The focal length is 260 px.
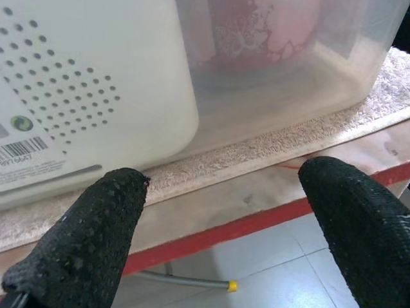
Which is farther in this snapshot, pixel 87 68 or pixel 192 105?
pixel 192 105

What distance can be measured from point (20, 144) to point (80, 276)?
0.064m

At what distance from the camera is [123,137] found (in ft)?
0.341

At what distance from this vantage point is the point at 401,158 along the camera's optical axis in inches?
4.84

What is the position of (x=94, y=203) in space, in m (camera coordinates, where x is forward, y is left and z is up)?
(0.070, 0.030, -0.013)

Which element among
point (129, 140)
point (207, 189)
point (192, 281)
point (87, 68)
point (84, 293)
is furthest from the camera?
point (192, 281)

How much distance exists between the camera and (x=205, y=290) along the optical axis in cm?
80.8

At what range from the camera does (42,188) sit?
4.60 inches

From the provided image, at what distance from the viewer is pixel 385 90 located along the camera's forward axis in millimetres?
150

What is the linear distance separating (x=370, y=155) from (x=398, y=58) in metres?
0.090

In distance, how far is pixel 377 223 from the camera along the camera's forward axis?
0.061 metres

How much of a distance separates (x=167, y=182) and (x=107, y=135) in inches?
1.67

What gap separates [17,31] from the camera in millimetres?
71

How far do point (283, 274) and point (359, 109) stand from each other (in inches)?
31.23

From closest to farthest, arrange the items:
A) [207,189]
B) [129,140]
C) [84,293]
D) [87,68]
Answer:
[84,293]
[87,68]
[129,140]
[207,189]

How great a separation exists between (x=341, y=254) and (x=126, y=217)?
0.212ft

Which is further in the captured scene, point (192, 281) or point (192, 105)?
point (192, 281)

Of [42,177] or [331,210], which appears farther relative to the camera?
[42,177]

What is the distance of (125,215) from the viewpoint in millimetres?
80

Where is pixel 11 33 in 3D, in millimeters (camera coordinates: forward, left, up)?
(71, 53, 33)

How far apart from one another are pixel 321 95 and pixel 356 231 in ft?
0.292

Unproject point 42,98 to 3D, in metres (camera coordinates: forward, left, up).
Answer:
(0.087, 0.054, 0.018)

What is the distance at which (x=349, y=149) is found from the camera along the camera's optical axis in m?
0.130
